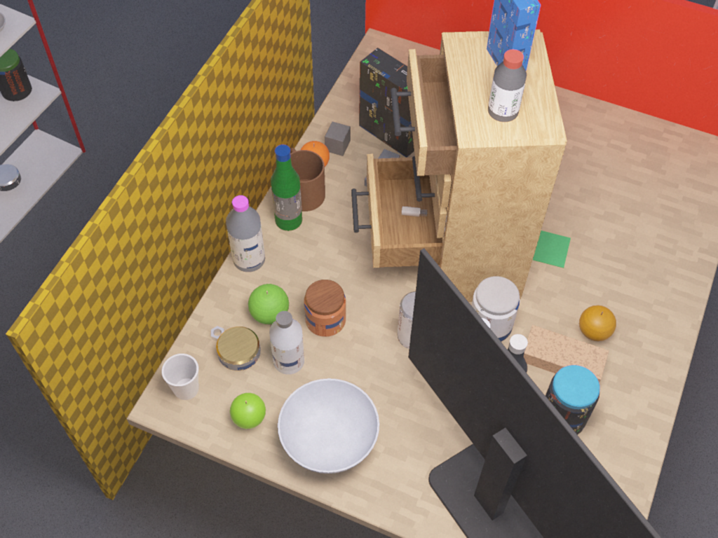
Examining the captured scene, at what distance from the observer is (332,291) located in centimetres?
185.3

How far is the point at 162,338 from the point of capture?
7.536ft

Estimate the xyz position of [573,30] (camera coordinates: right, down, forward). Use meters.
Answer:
(0.484, -0.537, 2.141)

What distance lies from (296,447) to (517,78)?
0.773 meters

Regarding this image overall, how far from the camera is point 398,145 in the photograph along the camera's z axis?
84.76 inches

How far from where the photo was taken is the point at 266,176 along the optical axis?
258.6 cm

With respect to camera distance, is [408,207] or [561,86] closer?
[408,207]

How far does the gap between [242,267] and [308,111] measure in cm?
88.4

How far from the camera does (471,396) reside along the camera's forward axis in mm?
1574

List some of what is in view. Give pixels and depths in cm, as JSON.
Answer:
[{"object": "mug", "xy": [306, 171], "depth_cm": 210.1}, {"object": "box", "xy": [562, 352], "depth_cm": 185.1}]

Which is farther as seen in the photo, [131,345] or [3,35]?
[3,35]

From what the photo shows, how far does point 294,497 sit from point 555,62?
1234 mm

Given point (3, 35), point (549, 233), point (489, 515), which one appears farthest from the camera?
point (3, 35)

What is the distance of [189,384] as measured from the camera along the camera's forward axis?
176.5cm

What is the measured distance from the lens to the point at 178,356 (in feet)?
5.884

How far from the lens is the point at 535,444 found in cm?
143.1

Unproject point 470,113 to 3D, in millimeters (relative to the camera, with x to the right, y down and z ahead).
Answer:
(187, -261, 1590)

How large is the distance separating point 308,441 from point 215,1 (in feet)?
6.797
